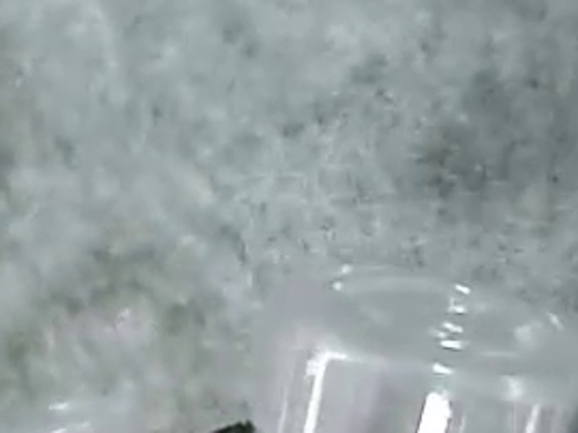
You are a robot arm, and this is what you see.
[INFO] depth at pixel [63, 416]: 18.8 cm
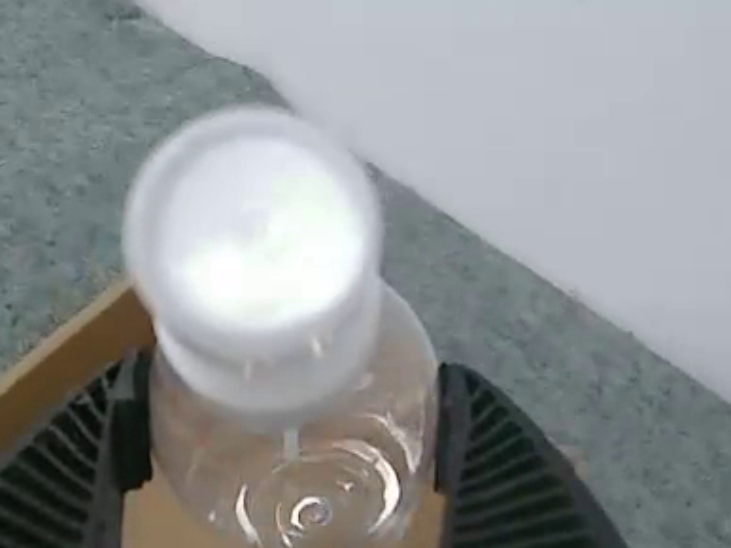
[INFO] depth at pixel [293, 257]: 9.3 cm
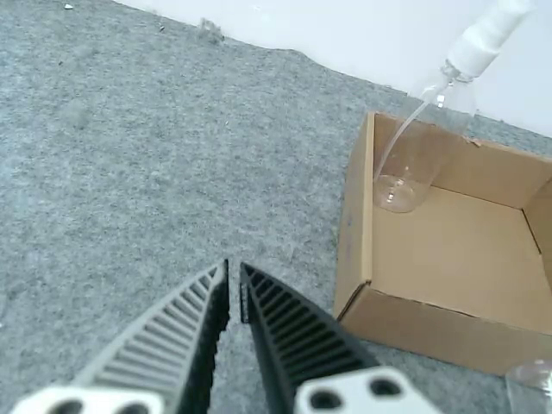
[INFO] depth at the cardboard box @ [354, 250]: 23.4 cm
